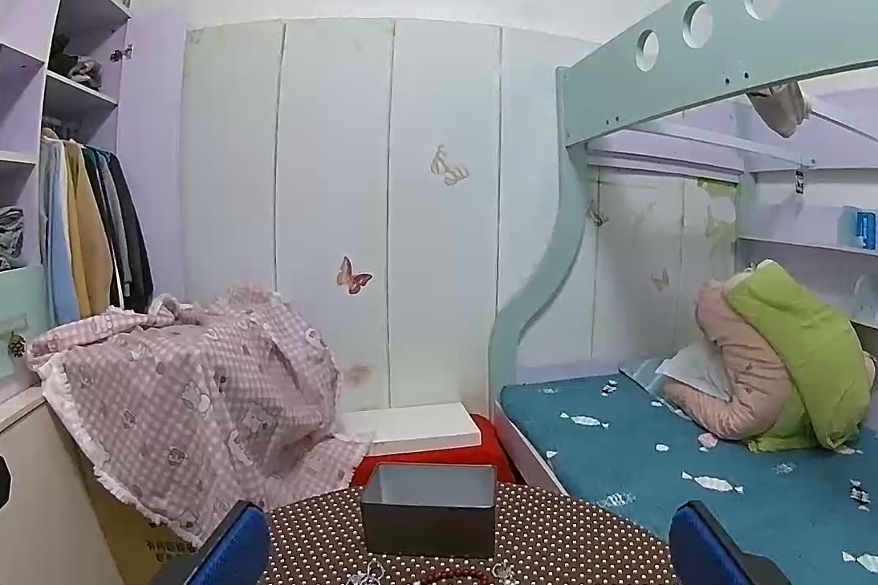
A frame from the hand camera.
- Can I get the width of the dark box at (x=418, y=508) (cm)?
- 14.0 cm
